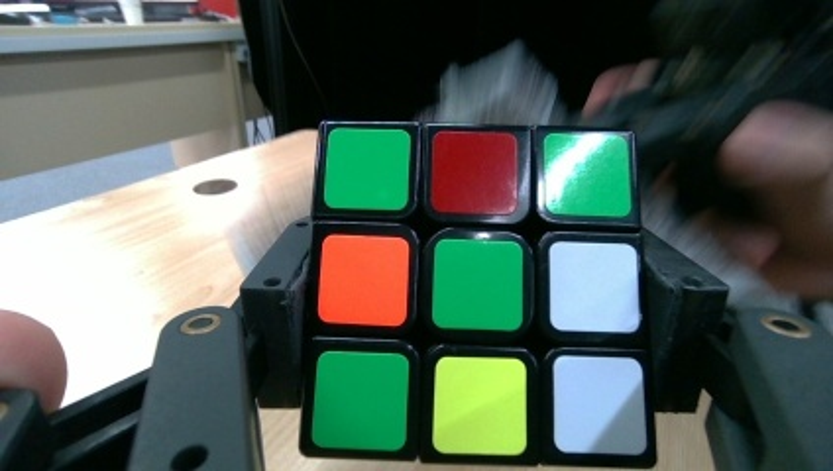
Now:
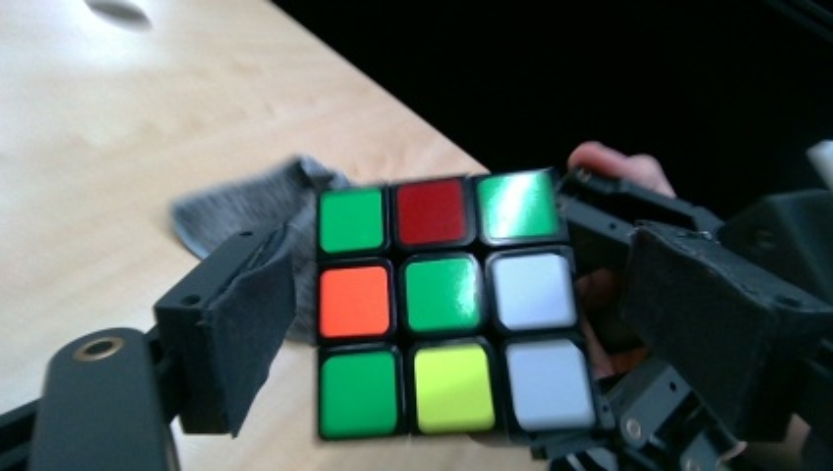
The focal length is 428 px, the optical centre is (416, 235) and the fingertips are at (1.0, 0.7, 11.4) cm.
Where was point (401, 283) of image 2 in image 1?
[427, 264]
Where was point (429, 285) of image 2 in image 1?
[462, 271]
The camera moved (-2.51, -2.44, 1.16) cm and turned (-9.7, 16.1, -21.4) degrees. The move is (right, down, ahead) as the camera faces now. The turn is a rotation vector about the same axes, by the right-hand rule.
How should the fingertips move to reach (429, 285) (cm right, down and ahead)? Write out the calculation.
Match in image 1: (462, 271)
Lens distortion: small
Without the rotation = (462, 271) rotated by (9.7, -16.1, 21.4) degrees = (340, 191)
Parallax in y = 191 - 285 = -94 px
Pixels from centre = 191 - 235 = -44 px
Depth = (focal length × move down - pixels from centre × move ahead) / parallax = (428 × (-2.44) - (-44) × 1.16) / (-94) = (-1044.32 - (-51.04)) / (-94) = -993.28 / (-94) = 10.6 cm
Right of the camera = (x - centre x) × depth / focal length = (429 - 416) × 10.6 / 428 = 0.3 cm
Down from the camera = (y - centre y) × depth / focal length = (285 - 235) × 10.6 / 428 = 1.2 cm
From the fingertips = (right, down, depth) - fingertips = (0.3, 1.2, 10.6) - (1.0, 0.7, 11.4) = (-0.7, 0.5, -0.8) cm
Would the fingertips close on that exact spot? yes
